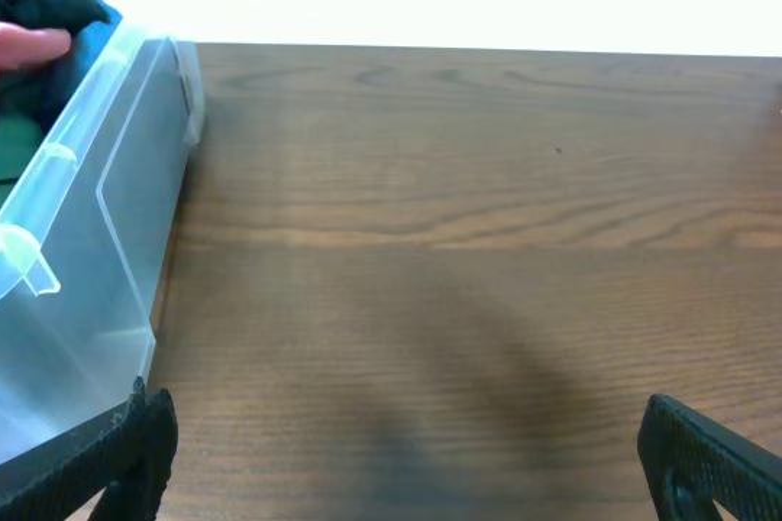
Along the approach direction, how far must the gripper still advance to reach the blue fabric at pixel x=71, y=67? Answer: 0.231m
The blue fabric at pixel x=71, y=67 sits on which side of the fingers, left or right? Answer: Left
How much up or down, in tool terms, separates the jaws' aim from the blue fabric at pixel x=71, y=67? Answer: 0.060m up
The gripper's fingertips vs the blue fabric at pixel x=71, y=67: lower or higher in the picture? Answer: Lower
